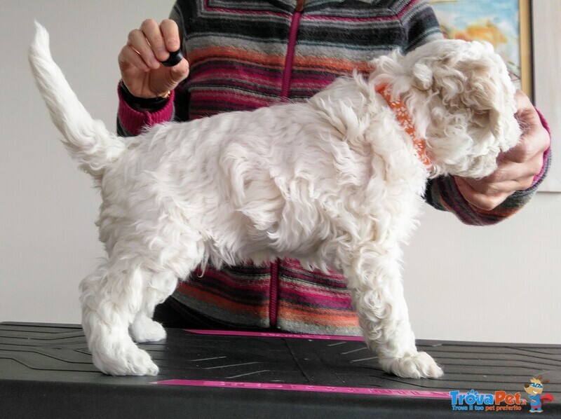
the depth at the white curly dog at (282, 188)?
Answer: 37.3 inches
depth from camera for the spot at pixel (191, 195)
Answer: 36.9 inches
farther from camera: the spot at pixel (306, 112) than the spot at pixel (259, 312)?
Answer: No
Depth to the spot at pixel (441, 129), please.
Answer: 38.5 inches
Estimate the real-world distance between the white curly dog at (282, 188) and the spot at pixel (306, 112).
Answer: 4.2 inches
